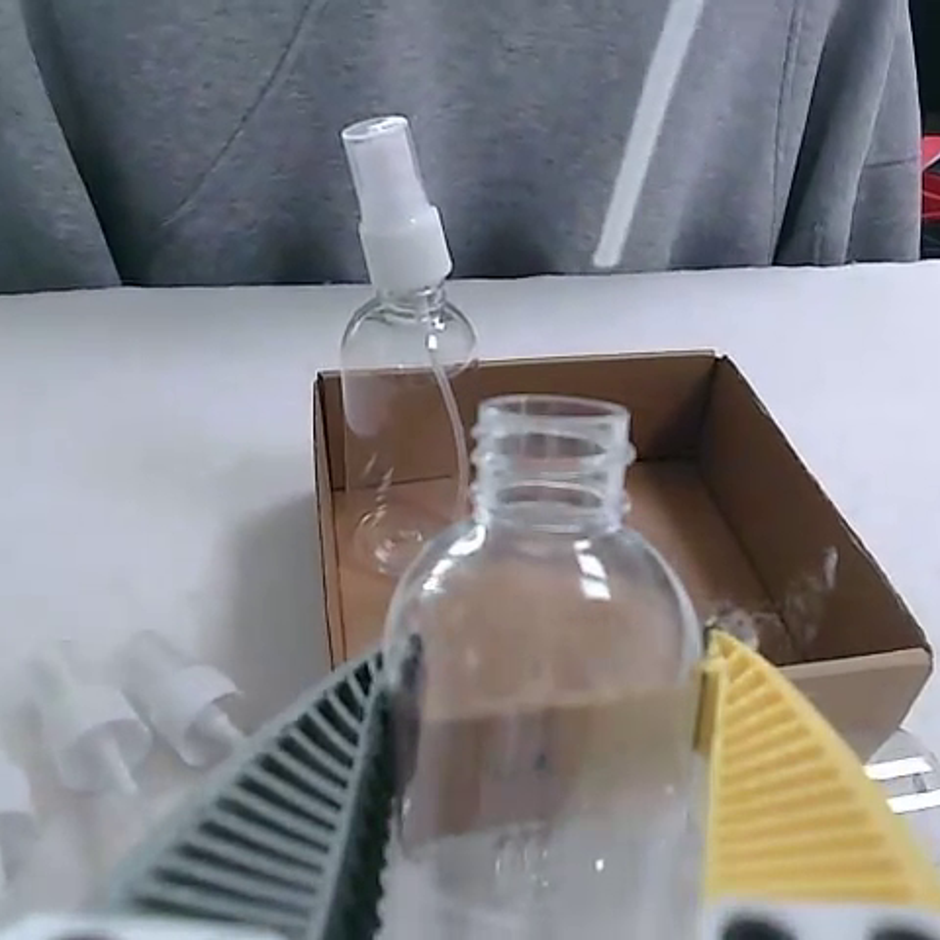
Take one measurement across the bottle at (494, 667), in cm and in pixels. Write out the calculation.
Real size ≈ 4.2 cm
Opposite edges: (384, 668), (696, 666)
Size in pixels = √((696 - 384)² + (668 - 666)²) = 312 px
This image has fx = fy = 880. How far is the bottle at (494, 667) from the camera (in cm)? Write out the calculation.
Distance = focal length × real size / size in pixels = 880 × 4.2 / 312 = 11.8 cm
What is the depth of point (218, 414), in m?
0.45
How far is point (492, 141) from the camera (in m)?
0.54
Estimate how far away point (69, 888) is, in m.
0.26
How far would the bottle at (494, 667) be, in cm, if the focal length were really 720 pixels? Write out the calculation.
Distance = focal length × real size / size in pixels = 720 × 4.2 / 312 = 9.7 cm
